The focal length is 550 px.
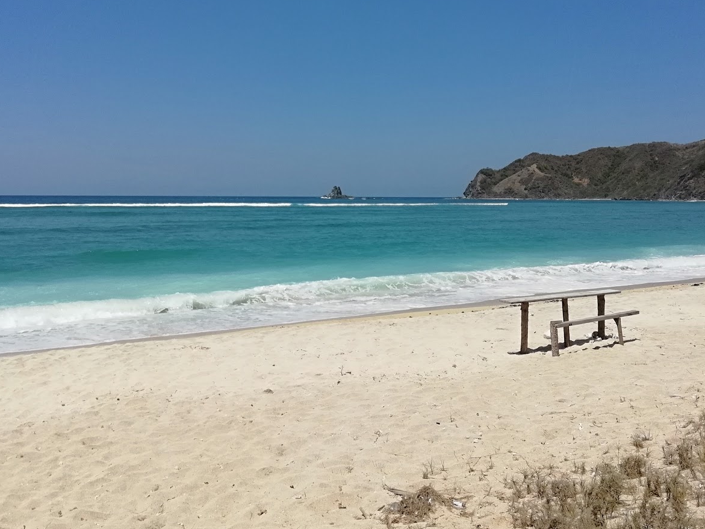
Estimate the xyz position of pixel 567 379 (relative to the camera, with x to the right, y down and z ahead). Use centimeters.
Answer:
(297, 158, 773)

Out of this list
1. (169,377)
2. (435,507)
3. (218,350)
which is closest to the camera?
(435,507)

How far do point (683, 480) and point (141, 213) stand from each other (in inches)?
2809

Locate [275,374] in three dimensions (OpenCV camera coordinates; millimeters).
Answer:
(-1170, 1665, 8588)

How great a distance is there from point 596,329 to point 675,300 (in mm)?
4150

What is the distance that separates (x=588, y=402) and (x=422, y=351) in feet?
11.5

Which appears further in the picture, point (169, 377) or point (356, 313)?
point (356, 313)

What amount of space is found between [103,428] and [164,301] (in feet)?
30.2

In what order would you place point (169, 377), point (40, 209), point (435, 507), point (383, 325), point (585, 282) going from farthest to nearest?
point (40, 209)
point (585, 282)
point (383, 325)
point (169, 377)
point (435, 507)

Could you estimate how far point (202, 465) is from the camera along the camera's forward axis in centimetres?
555

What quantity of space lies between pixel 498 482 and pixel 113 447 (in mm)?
3984

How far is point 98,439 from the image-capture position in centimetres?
628

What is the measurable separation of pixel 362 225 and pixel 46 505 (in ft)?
143

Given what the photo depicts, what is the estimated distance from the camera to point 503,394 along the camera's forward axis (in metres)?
7.21

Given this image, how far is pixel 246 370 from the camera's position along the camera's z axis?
881cm

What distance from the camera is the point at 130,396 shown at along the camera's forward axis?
763 centimetres

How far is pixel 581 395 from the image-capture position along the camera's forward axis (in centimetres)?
695

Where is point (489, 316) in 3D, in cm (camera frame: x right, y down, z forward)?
(318, 120, 1288)

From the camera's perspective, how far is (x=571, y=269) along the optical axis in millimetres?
21578

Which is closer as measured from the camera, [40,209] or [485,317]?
[485,317]

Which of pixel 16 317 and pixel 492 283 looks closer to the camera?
pixel 16 317

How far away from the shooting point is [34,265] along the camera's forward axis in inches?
878

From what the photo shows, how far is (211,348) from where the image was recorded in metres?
10.3
